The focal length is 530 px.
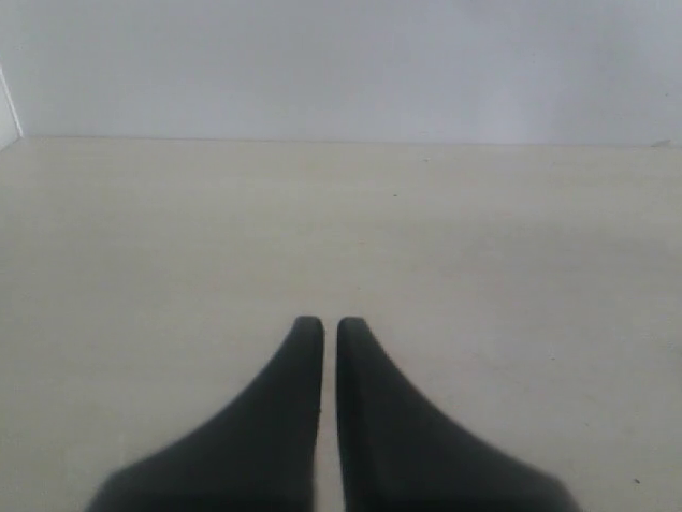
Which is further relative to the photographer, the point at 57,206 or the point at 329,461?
the point at 57,206

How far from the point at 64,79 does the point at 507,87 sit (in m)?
0.545

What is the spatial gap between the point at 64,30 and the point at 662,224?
0.687 metres

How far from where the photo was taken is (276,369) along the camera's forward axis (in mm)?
91

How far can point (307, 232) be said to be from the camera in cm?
50.9

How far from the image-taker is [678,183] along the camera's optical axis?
59.2 centimetres

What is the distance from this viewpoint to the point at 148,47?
62.5 centimetres

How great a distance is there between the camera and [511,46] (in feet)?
1.991

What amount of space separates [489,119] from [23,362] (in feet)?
1.822

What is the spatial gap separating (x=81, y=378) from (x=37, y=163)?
0.391 meters

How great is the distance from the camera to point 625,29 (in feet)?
1.937

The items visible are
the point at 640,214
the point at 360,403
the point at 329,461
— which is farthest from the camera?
the point at 640,214

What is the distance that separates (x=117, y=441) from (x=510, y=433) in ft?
0.764

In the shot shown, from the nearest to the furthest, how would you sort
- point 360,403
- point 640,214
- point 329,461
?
1. point 360,403
2. point 329,461
3. point 640,214

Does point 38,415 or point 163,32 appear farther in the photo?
point 163,32

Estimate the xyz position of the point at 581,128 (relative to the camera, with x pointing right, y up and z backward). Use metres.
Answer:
(0.301, 0.160, -0.663)

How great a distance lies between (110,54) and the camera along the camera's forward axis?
63.2 centimetres

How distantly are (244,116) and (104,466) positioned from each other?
471 millimetres

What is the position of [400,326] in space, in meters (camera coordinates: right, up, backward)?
(0.044, -0.053, -0.398)

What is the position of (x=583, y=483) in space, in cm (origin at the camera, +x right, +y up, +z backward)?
(13.2, -12.4, -29.7)

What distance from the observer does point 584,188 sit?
583 mm

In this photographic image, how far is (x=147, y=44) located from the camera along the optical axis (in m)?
0.623

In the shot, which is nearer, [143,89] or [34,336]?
[34,336]
